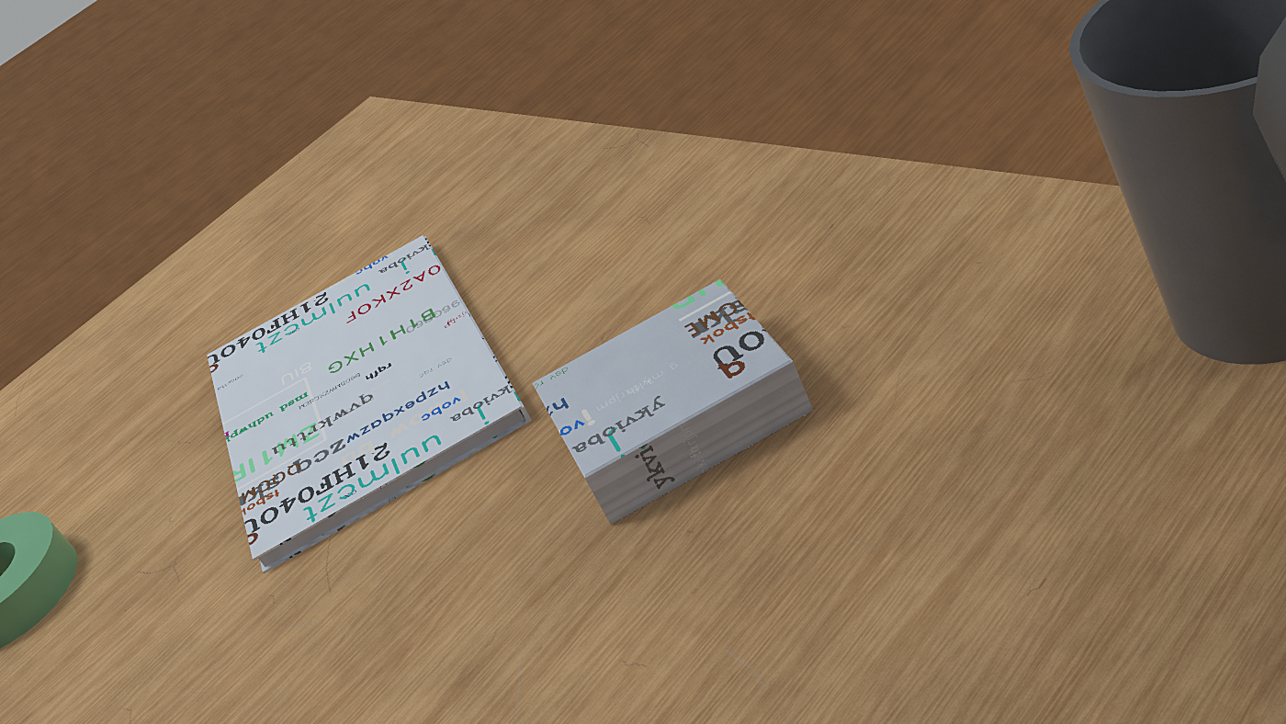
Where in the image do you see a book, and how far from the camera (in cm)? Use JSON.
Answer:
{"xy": [356, 401], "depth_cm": 66.0}

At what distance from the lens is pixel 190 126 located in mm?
3578

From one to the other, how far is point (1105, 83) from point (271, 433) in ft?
1.31

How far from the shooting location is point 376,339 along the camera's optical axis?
69.6 cm

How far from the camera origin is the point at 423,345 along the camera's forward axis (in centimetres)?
67.5

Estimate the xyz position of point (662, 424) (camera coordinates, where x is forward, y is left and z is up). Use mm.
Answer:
(535, -7, -23)

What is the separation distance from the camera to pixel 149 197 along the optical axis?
10.905 feet

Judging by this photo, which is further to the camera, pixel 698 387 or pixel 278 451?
pixel 278 451

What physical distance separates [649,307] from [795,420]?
120 mm

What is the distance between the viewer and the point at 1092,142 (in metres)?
2.11

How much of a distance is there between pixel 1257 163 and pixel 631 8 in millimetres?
2778

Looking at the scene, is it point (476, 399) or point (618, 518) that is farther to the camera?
point (476, 399)

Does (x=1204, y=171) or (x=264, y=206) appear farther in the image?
(x=264, y=206)

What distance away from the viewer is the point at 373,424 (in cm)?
64.1

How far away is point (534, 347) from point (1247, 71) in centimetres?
31.5

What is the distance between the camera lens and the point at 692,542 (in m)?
0.52

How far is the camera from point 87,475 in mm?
719

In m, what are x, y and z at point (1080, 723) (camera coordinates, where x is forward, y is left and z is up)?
(0.406, -0.121, -0.100)
